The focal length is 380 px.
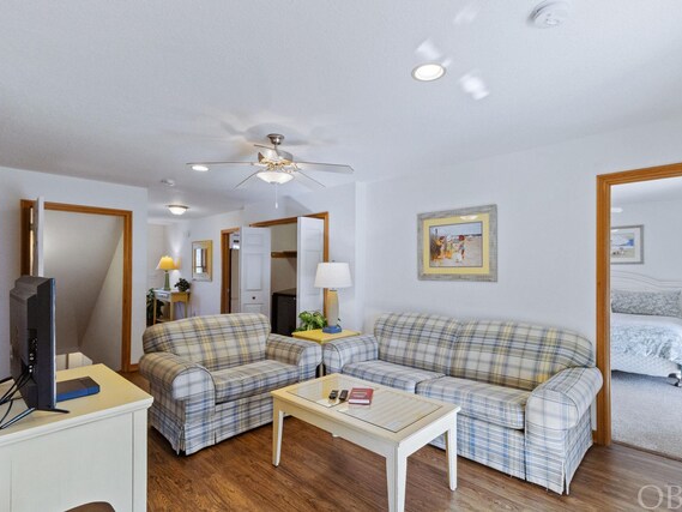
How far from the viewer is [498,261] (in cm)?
338

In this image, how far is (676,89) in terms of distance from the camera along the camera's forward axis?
6.82 feet

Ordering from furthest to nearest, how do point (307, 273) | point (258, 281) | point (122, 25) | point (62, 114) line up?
1. point (258, 281)
2. point (307, 273)
3. point (62, 114)
4. point (122, 25)

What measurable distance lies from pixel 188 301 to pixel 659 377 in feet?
24.7

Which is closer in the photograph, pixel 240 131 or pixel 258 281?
pixel 240 131

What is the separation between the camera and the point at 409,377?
2988 mm

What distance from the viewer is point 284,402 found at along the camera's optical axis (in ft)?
8.04

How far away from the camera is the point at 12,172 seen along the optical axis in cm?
403

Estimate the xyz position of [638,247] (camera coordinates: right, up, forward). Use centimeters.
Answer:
(442, 12, 550)

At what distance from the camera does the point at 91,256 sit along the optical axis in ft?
17.1

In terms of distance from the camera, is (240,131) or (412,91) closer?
(412,91)

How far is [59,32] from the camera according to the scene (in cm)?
168

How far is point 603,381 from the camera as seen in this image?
275 centimetres

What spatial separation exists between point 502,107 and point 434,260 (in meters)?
1.77

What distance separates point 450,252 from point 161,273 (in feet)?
24.1

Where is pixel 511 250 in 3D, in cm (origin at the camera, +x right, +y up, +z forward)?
(150, 5, 330)

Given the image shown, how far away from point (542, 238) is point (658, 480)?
177 centimetres

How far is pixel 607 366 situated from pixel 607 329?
0.27 meters

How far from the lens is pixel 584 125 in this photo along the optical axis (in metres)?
2.62

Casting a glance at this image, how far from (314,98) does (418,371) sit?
7.55 ft

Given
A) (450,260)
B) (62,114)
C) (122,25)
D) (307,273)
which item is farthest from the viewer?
(307,273)

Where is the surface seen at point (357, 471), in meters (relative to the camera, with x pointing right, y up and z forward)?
(0.11, -1.38, 2.43)
